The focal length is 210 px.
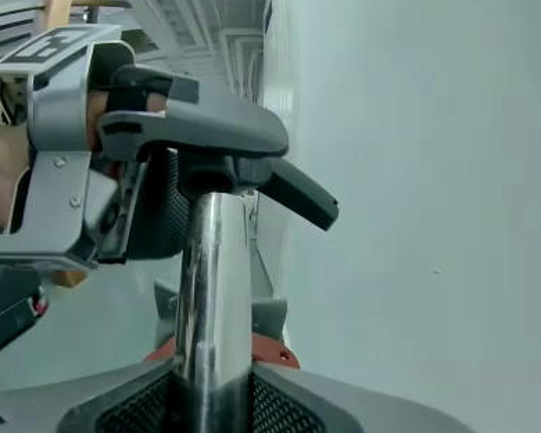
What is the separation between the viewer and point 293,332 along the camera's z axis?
2.203 feet

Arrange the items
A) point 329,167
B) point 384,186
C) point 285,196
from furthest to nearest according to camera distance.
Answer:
point 329,167
point 384,186
point 285,196

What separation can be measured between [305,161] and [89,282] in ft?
4.47

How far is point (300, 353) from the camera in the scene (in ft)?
1.89

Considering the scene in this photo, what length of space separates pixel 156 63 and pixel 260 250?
3.19m

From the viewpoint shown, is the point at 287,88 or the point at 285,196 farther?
the point at 287,88

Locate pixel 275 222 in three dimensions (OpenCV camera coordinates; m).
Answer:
(0.028, 0.033, 1.172)

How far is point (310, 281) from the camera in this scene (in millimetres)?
594

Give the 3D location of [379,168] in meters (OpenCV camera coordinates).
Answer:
(0.171, -0.077, 0.332)

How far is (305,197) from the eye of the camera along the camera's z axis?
7.16 inches

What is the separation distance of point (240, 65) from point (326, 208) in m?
3.60

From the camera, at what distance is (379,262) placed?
31.6 cm

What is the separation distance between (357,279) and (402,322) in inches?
5.11

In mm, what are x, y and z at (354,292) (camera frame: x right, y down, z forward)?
(158, 132, 372)

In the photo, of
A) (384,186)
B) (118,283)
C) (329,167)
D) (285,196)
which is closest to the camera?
(285,196)

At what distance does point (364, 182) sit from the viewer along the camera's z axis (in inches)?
14.76

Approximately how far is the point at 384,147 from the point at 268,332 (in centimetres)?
36.2

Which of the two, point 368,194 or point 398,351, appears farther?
point 368,194

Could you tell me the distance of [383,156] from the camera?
0.32 meters

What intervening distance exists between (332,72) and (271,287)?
1.06 metres

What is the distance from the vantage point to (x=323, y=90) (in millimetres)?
544

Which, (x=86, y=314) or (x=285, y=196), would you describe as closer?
(x=285, y=196)

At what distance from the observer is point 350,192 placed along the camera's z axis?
0.42 metres
